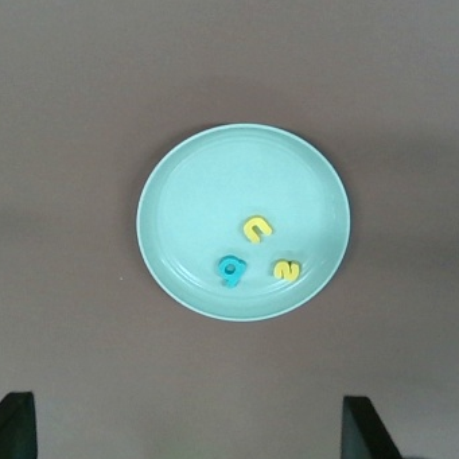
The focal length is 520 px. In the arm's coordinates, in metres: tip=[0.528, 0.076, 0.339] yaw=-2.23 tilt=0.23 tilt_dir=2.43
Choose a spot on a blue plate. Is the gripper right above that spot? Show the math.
Blue plate: pixel (229, 175)
Spot straight below the gripper: (216, 158)
Gap right in the image ≈ 0.012 m
Gap up in the image ≈ -0.017 m
Image right, in the arm's axes = (cos(yaw), sin(yaw)) = (cos(-2.23), sin(-2.23)) = (-0.612, -0.790)
Image up, in the arm's axes = (-sin(yaw), cos(yaw)) = (0.790, -0.612)
Move = gap right × image right + gap up × image up = 0.012 × (-0.612, -0.790) + (-0.017) × (0.790, -0.612) = (-0.021, 0.001) m
Goal = tip + move = (0.528, 0.076) + (-0.021, 0.001) = (0.507, 0.077) m
Distance to move = √((-0.021)² + 0.001²) = 0.021 m
Lined up (within 0.02 m)? 0.021 ≥ 0.02, so no
